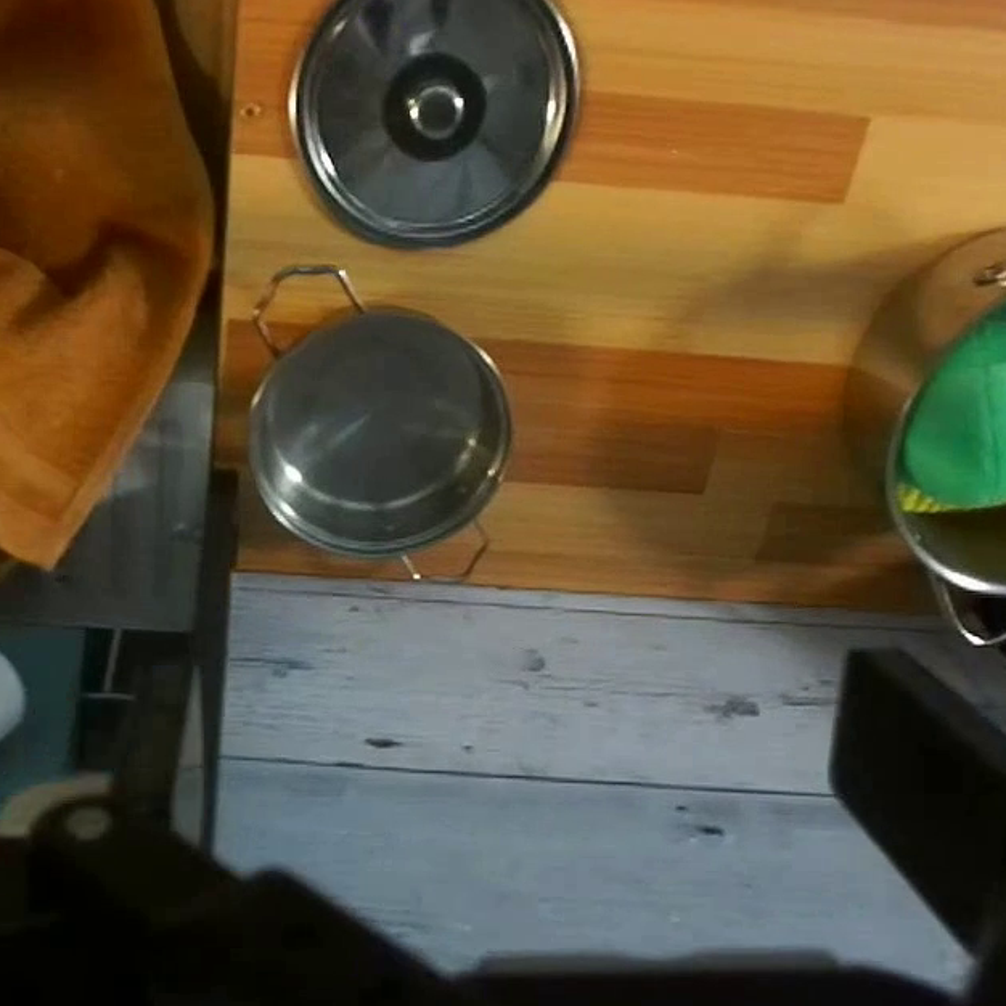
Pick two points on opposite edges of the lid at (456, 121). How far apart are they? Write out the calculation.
Actual size ≈ 9.5 cm
Opposite edges: (293, 121), (571, 121)
Size in the image = 571 - 293 = 278 px
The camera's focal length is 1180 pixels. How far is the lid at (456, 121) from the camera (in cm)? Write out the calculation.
Distance from the camera = focal length × actual size / size in the image = 1180 × 9.5 / 278 = 40.3 cm
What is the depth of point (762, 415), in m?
0.458
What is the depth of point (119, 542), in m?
0.487
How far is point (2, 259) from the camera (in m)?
0.461
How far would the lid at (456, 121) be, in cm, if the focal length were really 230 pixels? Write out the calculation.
Distance from the camera = focal length × actual size / size in the image = 230 × 9.5 / 278 = 7.9 cm
